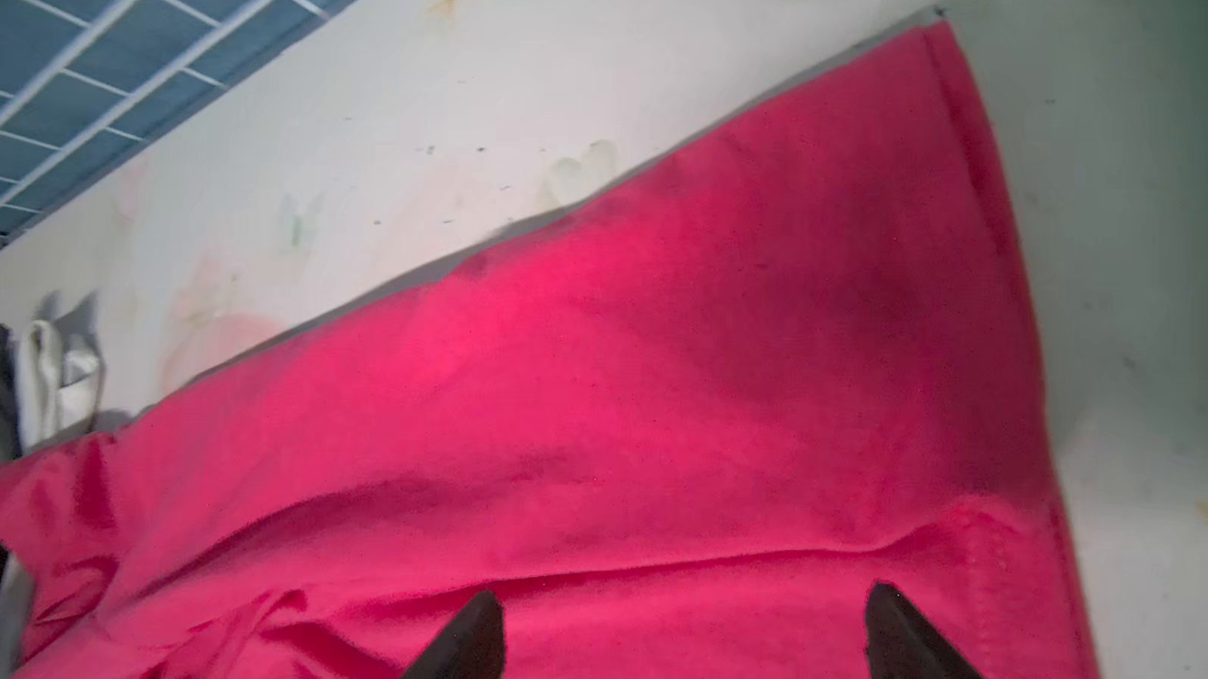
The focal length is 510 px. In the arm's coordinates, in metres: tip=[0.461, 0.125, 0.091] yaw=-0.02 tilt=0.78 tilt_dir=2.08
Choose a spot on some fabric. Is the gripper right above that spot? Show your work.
Fabric: pixel (701, 411)
Spot straight below the gripper: (767, 537)
Gap right in the picture ≈ -0.021 m
Gap up in the picture ≈ 0.035 m
Picture right, in the arm's axes = (cos(yaw), sin(yaw)) = (cos(-0.02), sin(-0.02)) = (1.000, -0.020)
Picture up, in the arm's axes = (-sin(yaw), cos(yaw)) = (0.020, 1.000)
Move = gap right × picture right + gap up × picture up = -0.021 × (1.000, -0.020) + 0.035 × (0.020, 1.000) = (-0.020, 0.035) m
Goal = tip + move = (0.461, 0.125) + (-0.020, 0.035) = (0.441, 0.160) m
Length of the move = √((-0.020)² + 0.035²) = 0.040 m
Lined up (within 0.02 m)? 0.040 ≥ 0.02, so no
